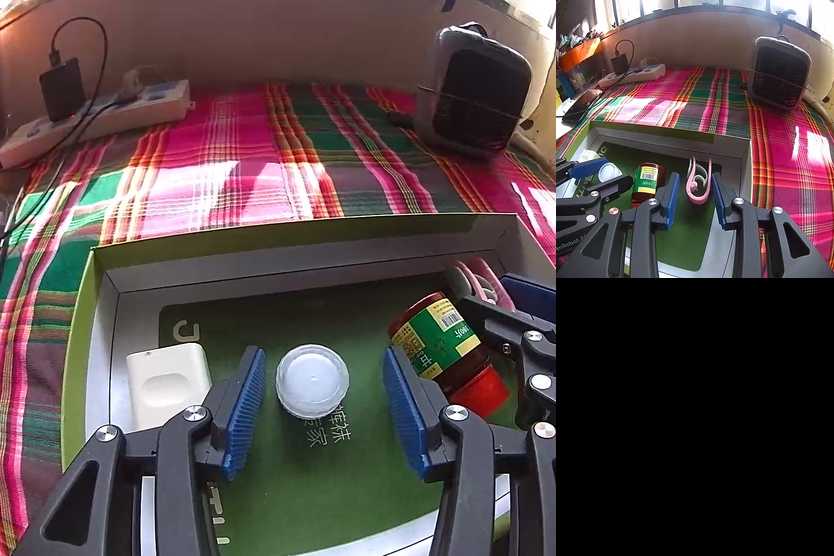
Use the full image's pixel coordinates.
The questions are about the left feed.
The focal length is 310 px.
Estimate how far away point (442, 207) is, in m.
0.222
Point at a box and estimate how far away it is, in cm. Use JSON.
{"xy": [303, 239], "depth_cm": 14.3}
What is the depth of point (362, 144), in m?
0.269
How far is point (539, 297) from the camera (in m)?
0.133
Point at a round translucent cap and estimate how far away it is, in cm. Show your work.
Position in the image: (312, 381)
Endpoints: (275, 382), (349, 382)
Size in pixels = 349 - 275 = 74 px
Real size: about 2.8 cm
Distance from the camera = focal length * real size / size in pixels = 310 * 2.8 / 74 = 11.7 cm
